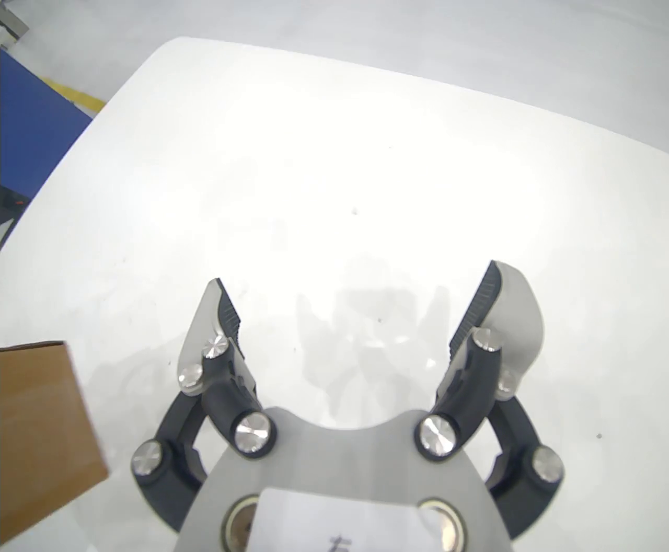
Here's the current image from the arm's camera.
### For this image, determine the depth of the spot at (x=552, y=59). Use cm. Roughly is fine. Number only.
104

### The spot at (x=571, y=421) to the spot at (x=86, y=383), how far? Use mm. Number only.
442

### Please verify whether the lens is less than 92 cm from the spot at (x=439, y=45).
no

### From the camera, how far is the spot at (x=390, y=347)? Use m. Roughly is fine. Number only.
0.20

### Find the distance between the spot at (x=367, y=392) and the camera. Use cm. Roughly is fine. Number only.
20

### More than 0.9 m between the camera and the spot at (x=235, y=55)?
no

